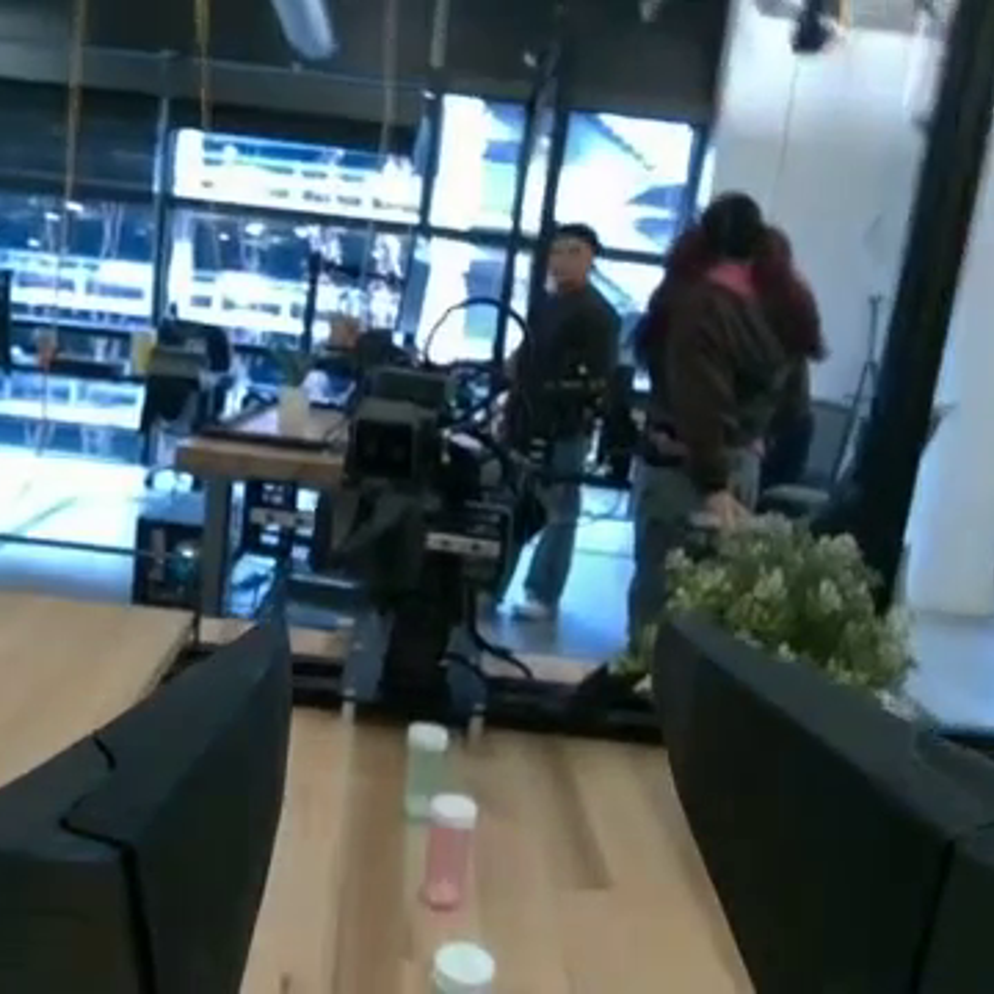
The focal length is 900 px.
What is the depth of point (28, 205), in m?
4.13
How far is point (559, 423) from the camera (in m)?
2.51
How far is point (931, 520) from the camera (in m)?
4.30
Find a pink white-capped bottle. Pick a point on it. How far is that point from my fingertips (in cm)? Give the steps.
Where the fingertips would meet: at (473, 662), depth ≈ 11.0 cm
Pink white-capped bottle: at (451, 804), depth ≈ 52.2 cm
Ahead = object depth - fingertip depth = 52.2 - 11.0 = 41.2 cm
Right of the fingertips ≈ 2.6 cm
Down from the fingertips ≈ 15.6 cm
Total distance = √(ahead² + right² + down²) = √(41.2² + 2.6² + 15.6²) = 44.1 cm
